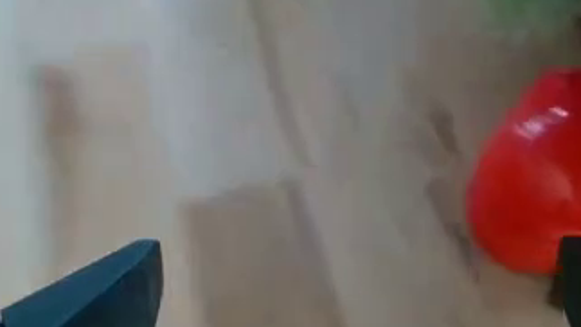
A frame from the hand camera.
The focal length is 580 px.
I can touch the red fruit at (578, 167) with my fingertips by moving 54 mm right, 3 mm up and 37 mm forward.
